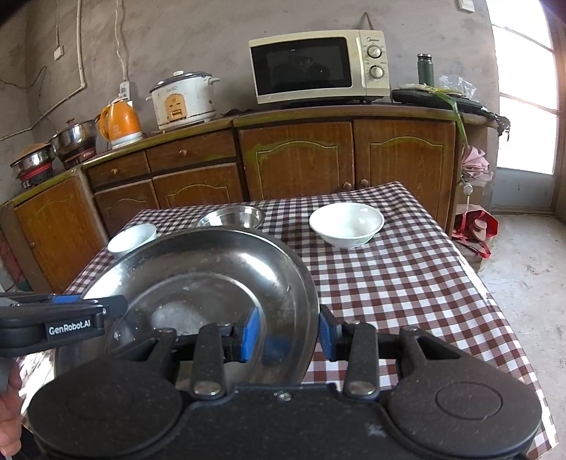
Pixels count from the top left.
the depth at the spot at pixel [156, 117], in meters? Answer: 0.924 meters from the camera.
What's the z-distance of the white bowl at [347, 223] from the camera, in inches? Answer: Depth: 22.3 inches.
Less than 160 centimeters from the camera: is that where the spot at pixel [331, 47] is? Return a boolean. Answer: true
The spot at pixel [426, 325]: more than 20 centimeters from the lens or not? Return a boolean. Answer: true
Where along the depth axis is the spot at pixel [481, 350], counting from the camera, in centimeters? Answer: Depth: 25.7 centimeters.
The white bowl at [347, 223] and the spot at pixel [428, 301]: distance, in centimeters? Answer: Straight line: 26.4 centimeters.
